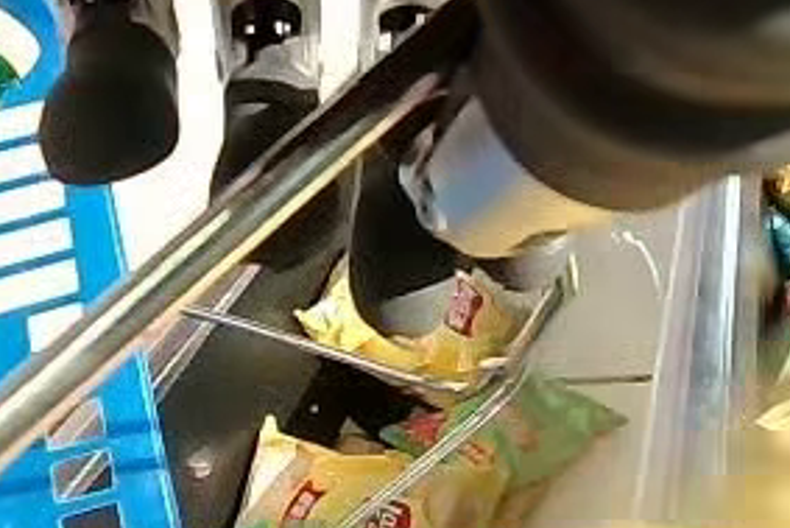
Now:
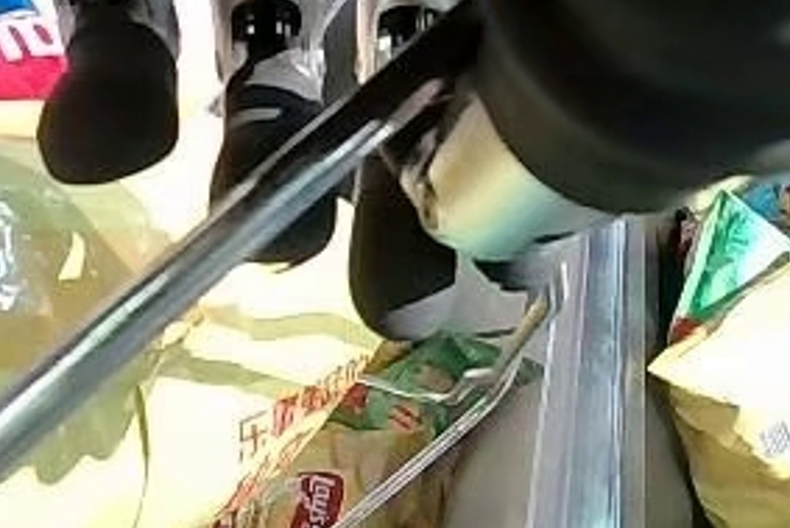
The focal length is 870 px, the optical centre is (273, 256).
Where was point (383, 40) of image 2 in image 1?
on the gripper
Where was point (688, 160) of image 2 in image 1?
on the gripper
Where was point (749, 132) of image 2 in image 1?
on the gripper
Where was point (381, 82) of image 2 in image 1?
on the gripper
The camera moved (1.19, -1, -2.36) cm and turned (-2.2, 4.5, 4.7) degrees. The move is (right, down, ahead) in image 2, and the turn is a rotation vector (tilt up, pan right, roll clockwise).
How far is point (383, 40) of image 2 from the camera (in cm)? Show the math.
In image 1: it moves with the camera, so can't triangulate
Estimated depth ≈ 11.7 cm
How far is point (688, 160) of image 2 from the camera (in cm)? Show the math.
In image 1: it moves with the camera, so can't triangulate
Estimated depth ≈ 7.5 cm
